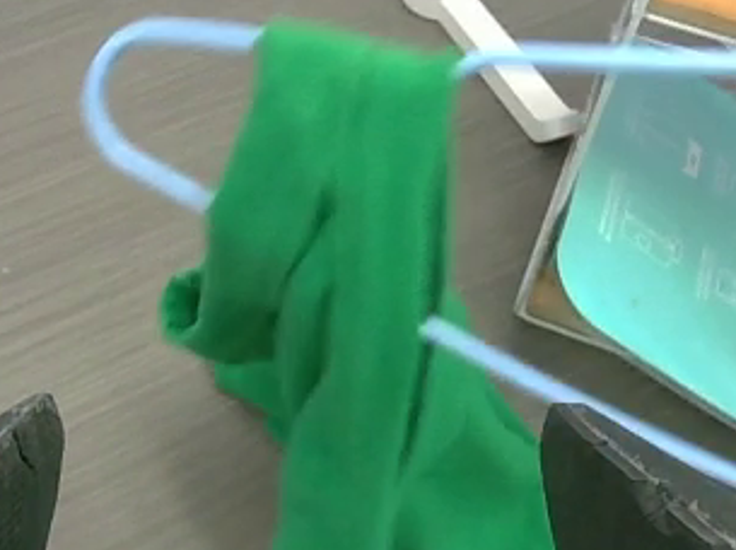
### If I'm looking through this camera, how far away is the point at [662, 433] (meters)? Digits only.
0.571

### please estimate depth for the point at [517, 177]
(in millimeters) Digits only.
683

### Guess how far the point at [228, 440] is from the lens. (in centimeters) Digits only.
54.4

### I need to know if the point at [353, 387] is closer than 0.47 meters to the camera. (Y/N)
Y

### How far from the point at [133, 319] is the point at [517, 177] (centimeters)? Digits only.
28.7

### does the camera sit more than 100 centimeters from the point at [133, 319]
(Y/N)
N

